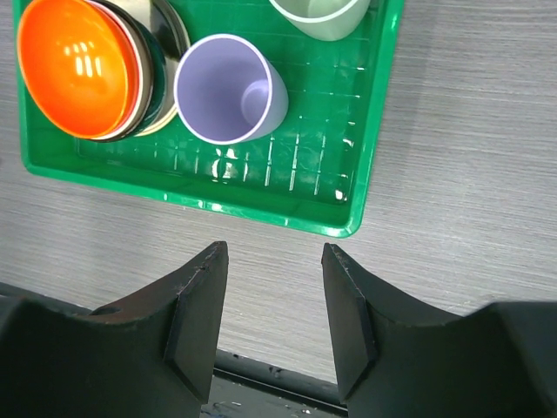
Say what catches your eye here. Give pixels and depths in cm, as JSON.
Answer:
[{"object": "orange-red bowl", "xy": [77, 65], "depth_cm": 29.7}, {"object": "lavender cup", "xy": [231, 98], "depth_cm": 33.3}]

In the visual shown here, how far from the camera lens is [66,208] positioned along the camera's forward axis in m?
0.45

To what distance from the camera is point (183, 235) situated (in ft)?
1.34

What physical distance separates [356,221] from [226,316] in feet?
0.72

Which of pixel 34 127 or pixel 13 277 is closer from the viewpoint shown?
pixel 34 127

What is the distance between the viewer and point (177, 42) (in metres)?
0.34

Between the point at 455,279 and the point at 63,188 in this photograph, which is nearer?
the point at 455,279

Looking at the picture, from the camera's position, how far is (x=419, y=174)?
0.33m

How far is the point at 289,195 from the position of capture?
0.36 meters

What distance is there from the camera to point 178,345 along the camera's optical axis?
3.06 inches

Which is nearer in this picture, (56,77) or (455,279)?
(56,77)

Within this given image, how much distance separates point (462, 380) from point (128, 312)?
61 millimetres

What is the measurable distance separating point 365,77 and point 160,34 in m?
0.21

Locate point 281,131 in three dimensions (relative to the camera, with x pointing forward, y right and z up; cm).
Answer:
(35.3, 0.2, 8.0)

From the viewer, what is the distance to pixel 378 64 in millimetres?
258

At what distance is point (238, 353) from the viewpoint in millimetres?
425

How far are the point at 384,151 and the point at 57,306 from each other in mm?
494

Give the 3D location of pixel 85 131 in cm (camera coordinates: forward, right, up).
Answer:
(30.8, -17.7, 7.0)
